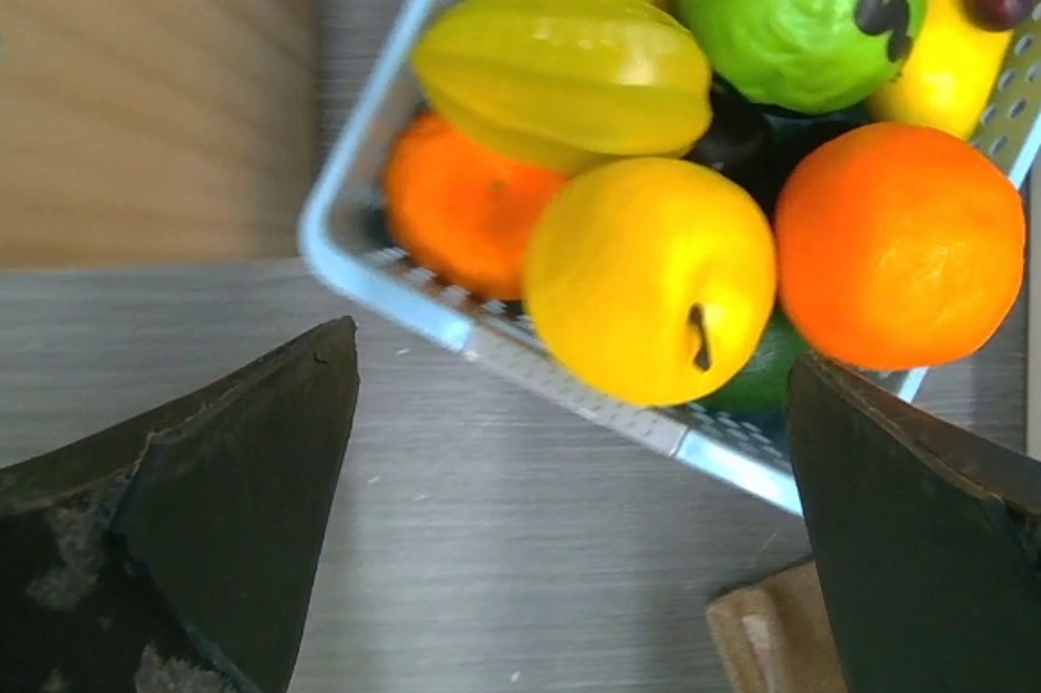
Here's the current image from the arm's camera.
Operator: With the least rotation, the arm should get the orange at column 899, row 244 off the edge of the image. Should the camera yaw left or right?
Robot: left
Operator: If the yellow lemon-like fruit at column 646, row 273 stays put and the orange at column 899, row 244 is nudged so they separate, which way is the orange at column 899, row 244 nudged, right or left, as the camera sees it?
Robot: right
